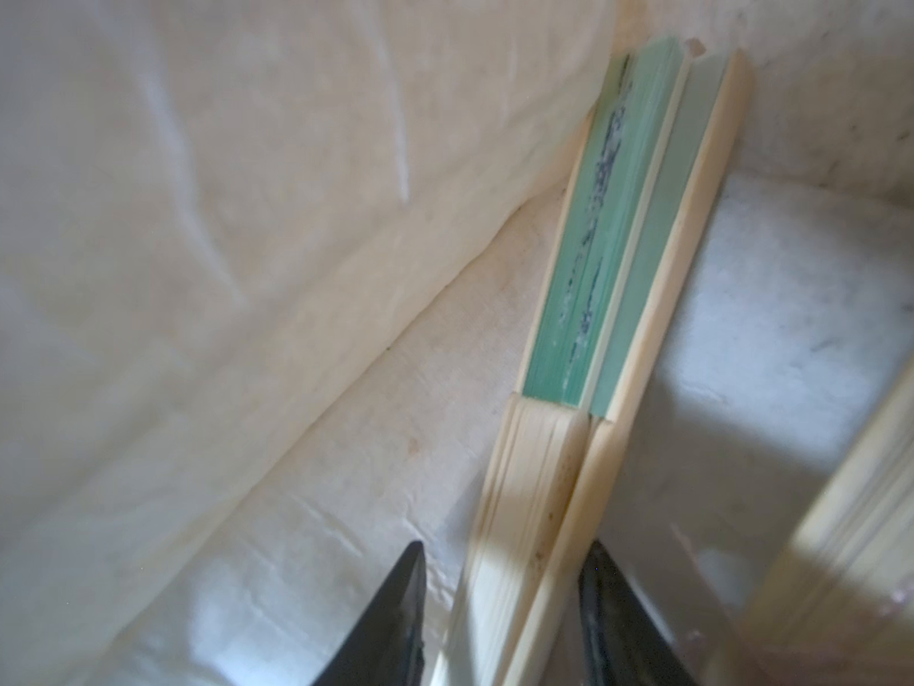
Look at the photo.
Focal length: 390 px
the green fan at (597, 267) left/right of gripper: right
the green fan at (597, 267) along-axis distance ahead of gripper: 3 cm
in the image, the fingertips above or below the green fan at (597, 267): below
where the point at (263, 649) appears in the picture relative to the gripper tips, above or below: below
